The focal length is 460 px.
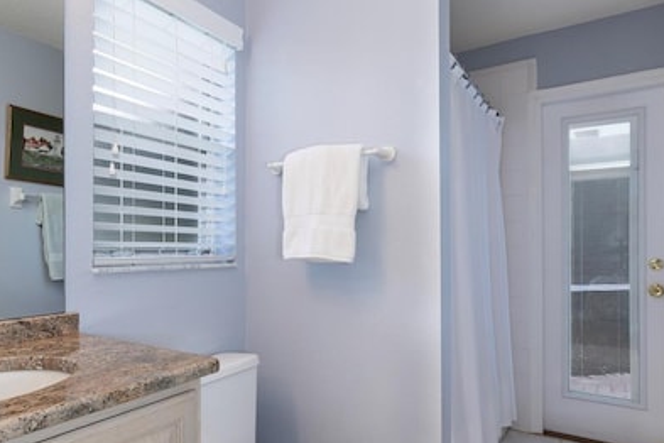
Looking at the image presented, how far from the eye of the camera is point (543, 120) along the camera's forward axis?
2940mm

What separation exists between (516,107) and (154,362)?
2.72m

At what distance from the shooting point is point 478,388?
6.64 feet

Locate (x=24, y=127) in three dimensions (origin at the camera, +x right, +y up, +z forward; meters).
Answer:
(-0.87, 0.26, 1.24)

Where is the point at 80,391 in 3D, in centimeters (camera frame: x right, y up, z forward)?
(-45, -31, 77)

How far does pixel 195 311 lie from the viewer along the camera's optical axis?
170cm

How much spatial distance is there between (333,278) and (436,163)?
1.83 feet

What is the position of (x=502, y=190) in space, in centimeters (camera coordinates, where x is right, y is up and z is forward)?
(105, 18, 300)

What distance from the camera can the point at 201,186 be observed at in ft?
5.90

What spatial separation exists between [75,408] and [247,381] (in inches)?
36.2

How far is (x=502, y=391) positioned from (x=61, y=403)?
2246 mm

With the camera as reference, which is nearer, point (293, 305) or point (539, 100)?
point (293, 305)

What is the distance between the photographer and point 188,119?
1747mm

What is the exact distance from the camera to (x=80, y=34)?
1.39m

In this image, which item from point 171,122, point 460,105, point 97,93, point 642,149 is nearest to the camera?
point 97,93

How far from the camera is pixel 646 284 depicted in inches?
105

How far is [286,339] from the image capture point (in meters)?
1.84

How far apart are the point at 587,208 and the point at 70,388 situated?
2.87 meters

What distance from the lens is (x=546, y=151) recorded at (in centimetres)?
292

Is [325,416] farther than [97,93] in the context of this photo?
Yes

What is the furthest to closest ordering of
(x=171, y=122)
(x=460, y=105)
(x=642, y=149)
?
1. (x=642, y=149)
2. (x=460, y=105)
3. (x=171, y=122)

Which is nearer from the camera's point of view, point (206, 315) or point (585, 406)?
point (206, 315)

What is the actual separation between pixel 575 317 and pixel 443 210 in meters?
1.77
